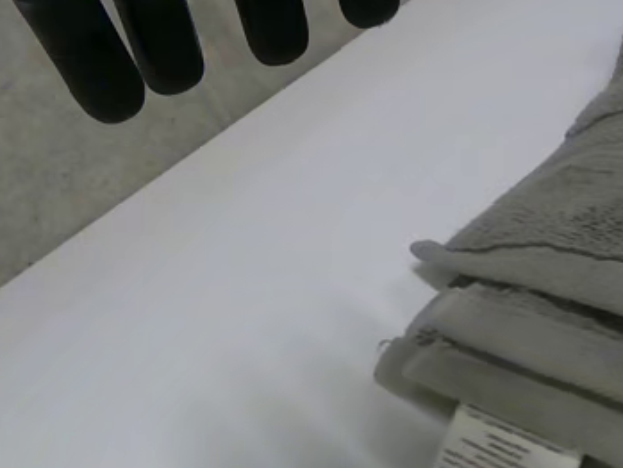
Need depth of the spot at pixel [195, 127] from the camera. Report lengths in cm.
69.2 cm
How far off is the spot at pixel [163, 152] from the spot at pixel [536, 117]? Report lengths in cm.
39.4 cm
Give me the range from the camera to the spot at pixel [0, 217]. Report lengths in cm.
63.5 cm
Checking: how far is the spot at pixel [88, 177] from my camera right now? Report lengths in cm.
66.0 cm
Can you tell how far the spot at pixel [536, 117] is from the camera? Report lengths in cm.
40.5 cm
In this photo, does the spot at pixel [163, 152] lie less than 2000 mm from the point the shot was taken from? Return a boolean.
true
